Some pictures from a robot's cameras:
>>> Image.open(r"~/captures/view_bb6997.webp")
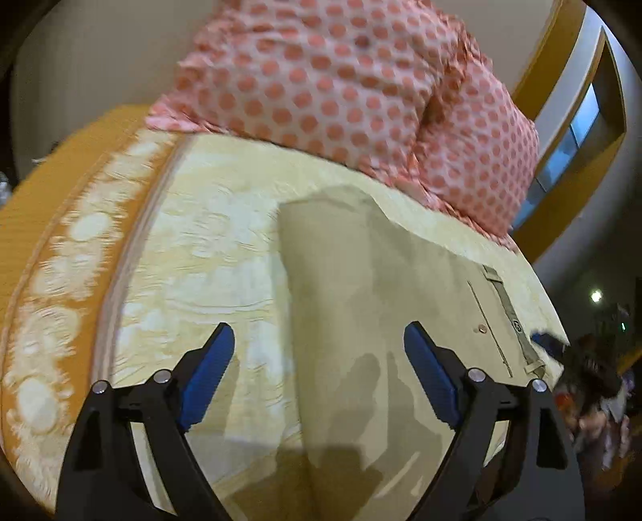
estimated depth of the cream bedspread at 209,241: 182 millimetres
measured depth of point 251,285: 173 millimetres
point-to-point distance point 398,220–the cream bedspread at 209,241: 259 millimetres
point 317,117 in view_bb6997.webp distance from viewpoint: 325 millimetres
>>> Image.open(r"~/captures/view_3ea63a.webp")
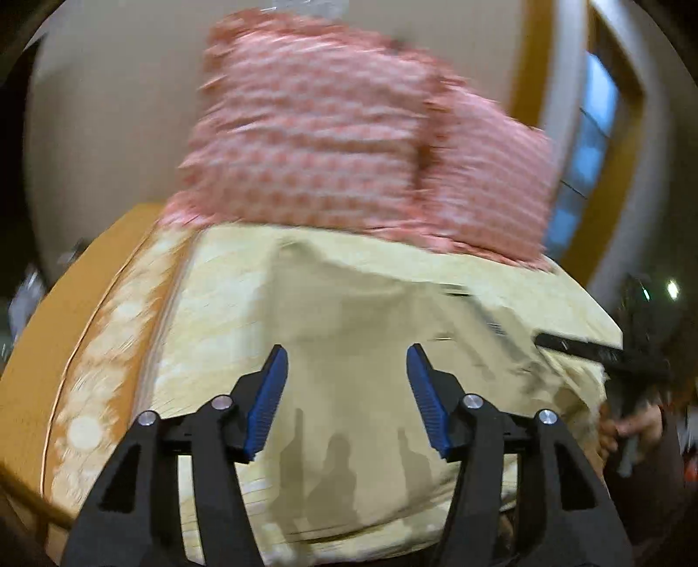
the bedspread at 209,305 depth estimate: 258 millimetres
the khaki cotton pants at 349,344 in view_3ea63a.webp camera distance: 246 millimetres
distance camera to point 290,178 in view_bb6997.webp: 291 millimetres
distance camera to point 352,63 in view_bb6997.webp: 285 millimetres
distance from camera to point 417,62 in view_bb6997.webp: 305 millimetres
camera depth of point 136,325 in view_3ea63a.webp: 207 millimetres
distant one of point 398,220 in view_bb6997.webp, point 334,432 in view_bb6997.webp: point 398,220 in view_bb6997.webp
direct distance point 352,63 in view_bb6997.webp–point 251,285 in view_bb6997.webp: 356 millimetres
